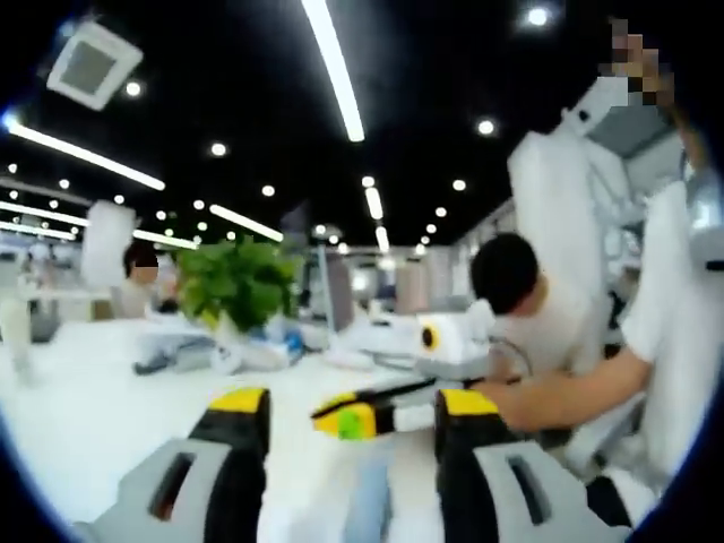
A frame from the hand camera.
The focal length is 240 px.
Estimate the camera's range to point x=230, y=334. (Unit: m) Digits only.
0.457
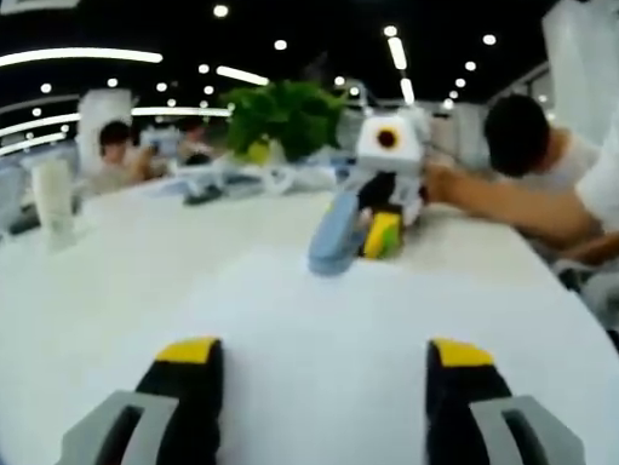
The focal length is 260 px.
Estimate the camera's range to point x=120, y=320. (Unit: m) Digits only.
0.139
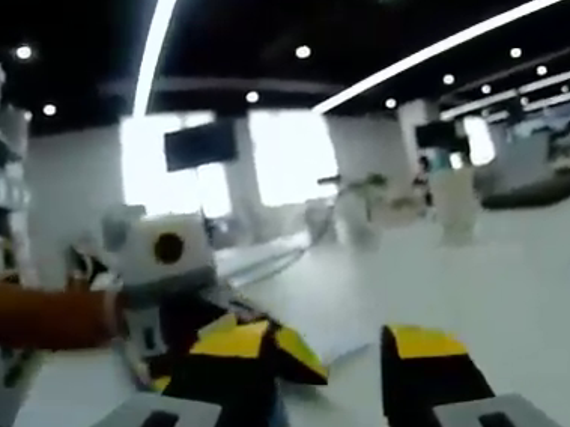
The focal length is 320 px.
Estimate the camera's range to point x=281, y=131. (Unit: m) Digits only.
5.293
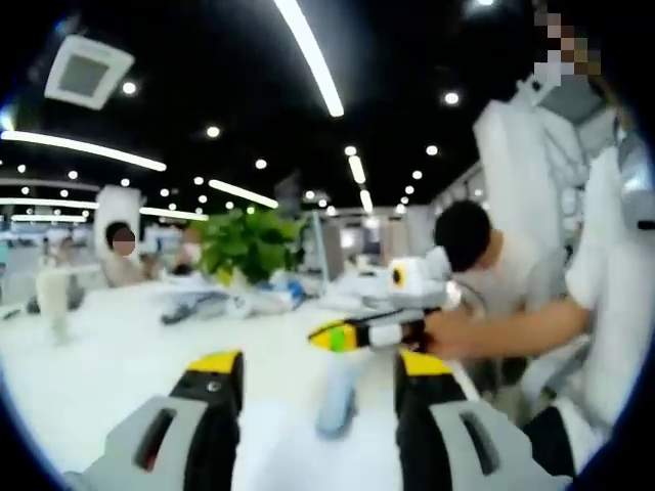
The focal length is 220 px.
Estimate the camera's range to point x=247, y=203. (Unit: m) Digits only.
5.188
